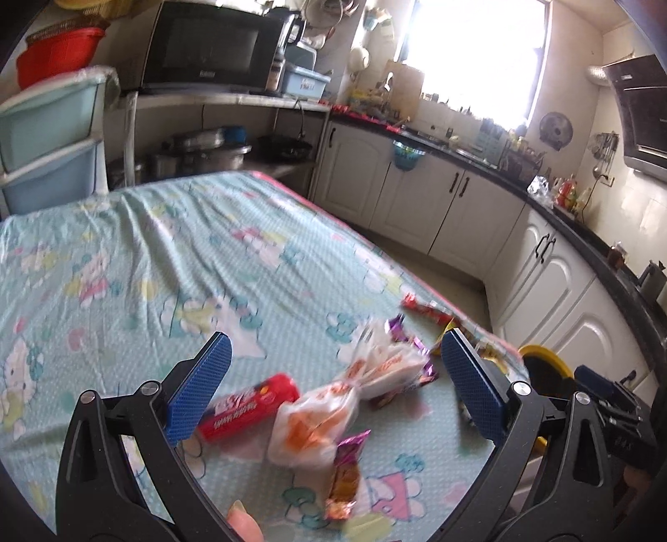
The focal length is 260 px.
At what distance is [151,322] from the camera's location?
226 mm

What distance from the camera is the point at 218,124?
1.077 meters

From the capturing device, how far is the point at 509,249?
1215mm

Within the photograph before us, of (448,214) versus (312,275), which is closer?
(312,275)

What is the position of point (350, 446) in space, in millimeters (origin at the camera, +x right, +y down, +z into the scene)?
(13, 138, 161)

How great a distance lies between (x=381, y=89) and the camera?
1.332 metres

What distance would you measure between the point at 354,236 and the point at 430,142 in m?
1.171

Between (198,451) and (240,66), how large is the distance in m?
0.841

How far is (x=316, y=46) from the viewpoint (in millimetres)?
1093

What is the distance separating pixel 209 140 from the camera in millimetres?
827

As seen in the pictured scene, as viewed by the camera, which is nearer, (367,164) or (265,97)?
(265,97)

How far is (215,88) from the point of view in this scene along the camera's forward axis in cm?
59.6

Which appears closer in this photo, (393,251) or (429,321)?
(429,321)

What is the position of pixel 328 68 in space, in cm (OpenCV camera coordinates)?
(-3.1, -137.6, 140.8)

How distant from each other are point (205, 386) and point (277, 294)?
0.238m

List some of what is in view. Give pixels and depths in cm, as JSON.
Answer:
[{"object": "small purple-gold wrapper", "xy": [344, 475], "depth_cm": 14.9}, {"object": "red tube packet", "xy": [250, 407], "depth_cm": 17.2}, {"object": "knotted white-orange plastic bag", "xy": [329, 411], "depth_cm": 16.9}]

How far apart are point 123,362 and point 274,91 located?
1044 millimetres

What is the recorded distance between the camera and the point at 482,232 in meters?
1.327
